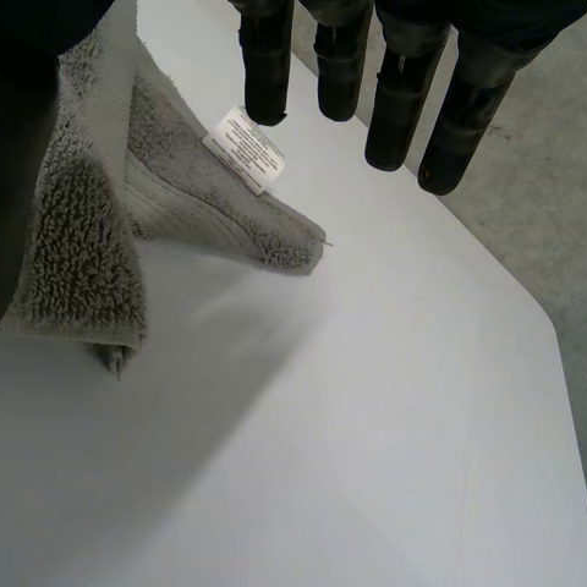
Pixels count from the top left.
Query: In the actual world, the towel at (165, 171) is how far from the white label at (247, 149)? Give it in centimeters. Number only.
Result: 5.8
Query: What is the longest dimension of the white label? Give it in centimeters. Number only.
Result: 4.7
Query: Estimate the white label's real width, not how big it looks in the image. Give it in centimeters. Number only.
Result: 2.8
